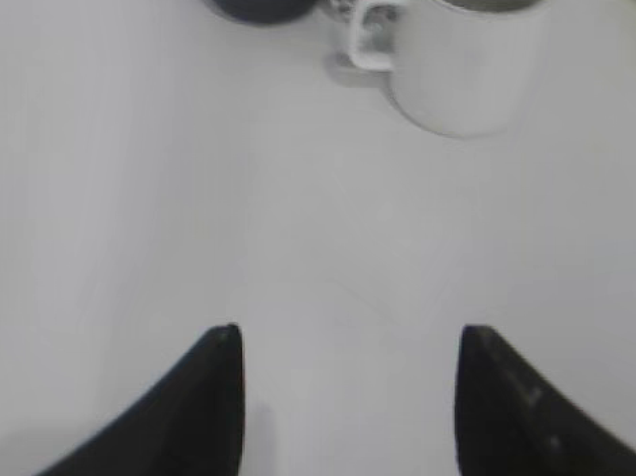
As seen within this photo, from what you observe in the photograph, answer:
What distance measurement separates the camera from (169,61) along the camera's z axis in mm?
442

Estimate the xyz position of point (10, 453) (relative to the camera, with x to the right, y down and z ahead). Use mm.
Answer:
(-127, 88, 287)

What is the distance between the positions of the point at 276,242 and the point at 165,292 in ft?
0.203

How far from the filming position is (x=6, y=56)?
17.30 inches

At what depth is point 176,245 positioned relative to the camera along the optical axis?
13.84 inches

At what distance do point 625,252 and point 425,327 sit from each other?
0.403ft

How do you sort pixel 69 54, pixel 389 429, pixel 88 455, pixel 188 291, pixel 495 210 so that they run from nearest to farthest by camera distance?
pixel 88 455
pixel 389 429
pixel 188 291
pixel 495 210
pixel 69 54

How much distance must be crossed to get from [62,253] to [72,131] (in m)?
0.090

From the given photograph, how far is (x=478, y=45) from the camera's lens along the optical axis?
1.164ft

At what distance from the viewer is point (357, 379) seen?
309 millimetres

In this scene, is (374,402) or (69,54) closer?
(374,402)

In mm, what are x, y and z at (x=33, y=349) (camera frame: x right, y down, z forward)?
(-130, 51, 314)

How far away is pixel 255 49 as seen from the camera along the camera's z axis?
453mm

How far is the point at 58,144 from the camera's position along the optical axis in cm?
39.3

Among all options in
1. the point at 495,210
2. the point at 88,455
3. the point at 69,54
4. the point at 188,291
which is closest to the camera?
the point at 88,455

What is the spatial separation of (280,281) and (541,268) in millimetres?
137

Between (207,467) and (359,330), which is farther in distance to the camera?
(359,330)

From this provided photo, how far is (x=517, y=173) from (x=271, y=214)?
0.485 ft

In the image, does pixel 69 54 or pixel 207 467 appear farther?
pixel 69 54

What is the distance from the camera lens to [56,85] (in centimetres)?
42.4

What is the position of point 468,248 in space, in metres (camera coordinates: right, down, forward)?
(0.081, 0.005, 0.356)

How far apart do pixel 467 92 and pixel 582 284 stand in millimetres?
124

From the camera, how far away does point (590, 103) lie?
42.9 cm
